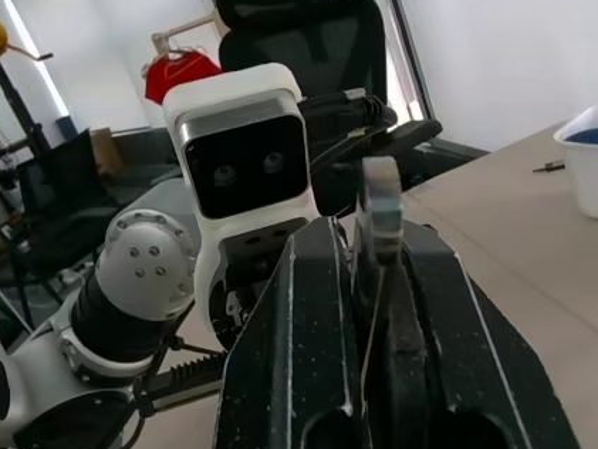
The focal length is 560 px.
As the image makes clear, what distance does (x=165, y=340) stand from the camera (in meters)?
0.342

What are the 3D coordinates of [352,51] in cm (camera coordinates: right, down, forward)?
(10.8, -34.5, 109.9)

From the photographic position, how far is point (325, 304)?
0.222 feet

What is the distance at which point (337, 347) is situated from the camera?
0.204ft

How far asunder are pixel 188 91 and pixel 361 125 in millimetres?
70

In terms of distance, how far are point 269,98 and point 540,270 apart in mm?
386

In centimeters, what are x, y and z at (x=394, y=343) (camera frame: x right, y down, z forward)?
(1.1, 1.3, 6.4)

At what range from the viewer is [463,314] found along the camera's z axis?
0.221 feet

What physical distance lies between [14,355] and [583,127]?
521 millimetres

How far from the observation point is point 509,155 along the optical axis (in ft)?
2.402

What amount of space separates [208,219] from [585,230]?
437mm

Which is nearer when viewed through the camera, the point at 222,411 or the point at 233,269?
the point at 222,411

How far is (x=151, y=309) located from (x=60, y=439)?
10.5 cm

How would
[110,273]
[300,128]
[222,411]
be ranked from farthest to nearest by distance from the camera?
[110,273] > [300,128] > [222,411]

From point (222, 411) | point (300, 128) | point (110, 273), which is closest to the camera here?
point (222, 411)

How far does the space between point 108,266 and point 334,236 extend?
250mm

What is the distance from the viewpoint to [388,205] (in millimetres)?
65

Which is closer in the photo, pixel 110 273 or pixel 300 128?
pixel 300 128

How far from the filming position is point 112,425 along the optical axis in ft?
1.131

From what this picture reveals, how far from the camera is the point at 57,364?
0.341 metres

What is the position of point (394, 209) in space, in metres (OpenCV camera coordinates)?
(0.011, -0.002, 0.065)

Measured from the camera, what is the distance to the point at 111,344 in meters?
0.326
